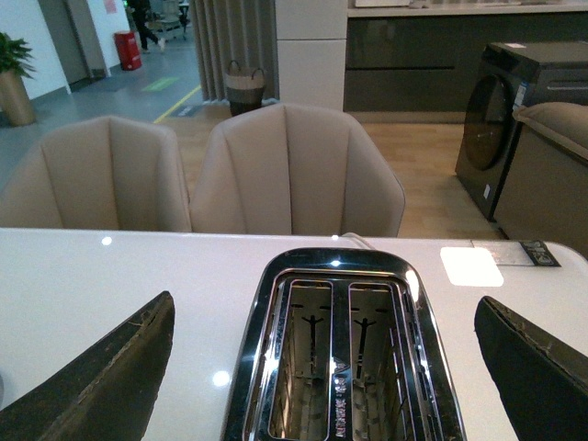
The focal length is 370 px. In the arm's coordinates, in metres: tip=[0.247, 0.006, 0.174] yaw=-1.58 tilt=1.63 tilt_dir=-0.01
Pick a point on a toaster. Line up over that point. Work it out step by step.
Toaster: pixel (340, 358)
Spot straight below the gripper: below the picture
Gap right in the picture ≈ 0.021 m
Gap up in the picture ≈ 0.116 m
Picture right, in the arm's axes = (cos(yaw), sin(yaw)) = (cos(-1.58), sin(-1.58)) = (-0.009, -1.000)
Picture up, in the arm's axes = (-sin(yaw), cos(yaw)) = (1.000, -0.009)
Move = gap right · picture right + gap up · picture up = 0.021 · (-0.009, -1.000) + 0.116 · (1.000, -0.009) = (0.116, -0.022) m
New position = tip + move = (0.247, 0.006) + (0.116, -0.022) = (0.363, -0.016) m
Distance to move = √(0.116² + (-0.022)²) = 0.118 m
Lined up already (within 0.02 m)? 0.118 ≥ 0.02, so no
